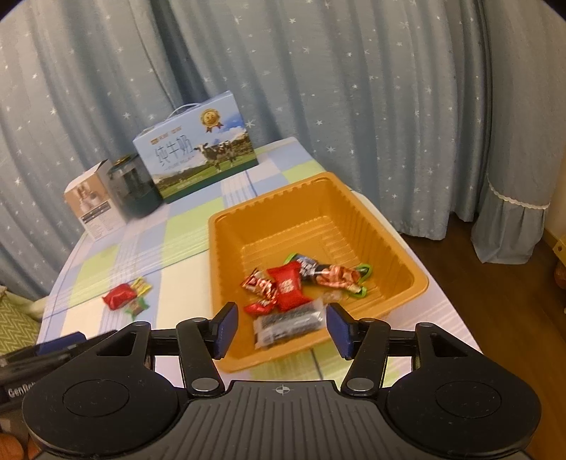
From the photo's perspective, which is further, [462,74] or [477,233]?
[477,233]

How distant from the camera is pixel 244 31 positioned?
1.951 feet

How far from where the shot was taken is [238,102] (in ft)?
2.43

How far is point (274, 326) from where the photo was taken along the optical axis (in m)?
0.29

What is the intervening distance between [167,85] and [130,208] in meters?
0.37

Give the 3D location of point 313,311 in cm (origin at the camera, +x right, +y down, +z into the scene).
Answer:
(3.4, 7.5, 29.1)

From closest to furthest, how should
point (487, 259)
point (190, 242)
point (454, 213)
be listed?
1. point (190, 242)
2. point (487, 259)
3. point (454, 213)

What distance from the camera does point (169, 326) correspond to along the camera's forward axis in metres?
0.36

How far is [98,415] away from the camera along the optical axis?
38mm

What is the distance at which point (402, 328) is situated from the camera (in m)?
0.26

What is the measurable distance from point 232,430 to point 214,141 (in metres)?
0.66

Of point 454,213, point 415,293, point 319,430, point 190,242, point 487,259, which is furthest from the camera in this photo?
point 454,213

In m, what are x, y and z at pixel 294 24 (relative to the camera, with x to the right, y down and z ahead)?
(0.036, -0.676, 0.606)

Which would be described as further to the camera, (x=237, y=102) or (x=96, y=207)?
(x=237, y=102)

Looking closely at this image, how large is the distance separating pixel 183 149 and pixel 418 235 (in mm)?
1188

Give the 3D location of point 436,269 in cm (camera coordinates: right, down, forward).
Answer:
(75.3, 12.1, 114.3)

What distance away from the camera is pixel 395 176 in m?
1.12

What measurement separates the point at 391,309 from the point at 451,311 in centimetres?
10.5

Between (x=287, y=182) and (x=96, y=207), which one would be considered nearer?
(x=287, y=182)

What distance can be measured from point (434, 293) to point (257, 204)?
0.29 meters

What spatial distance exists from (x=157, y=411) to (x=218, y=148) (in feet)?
2.15

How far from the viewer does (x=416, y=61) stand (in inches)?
28.58

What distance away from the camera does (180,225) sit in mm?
558
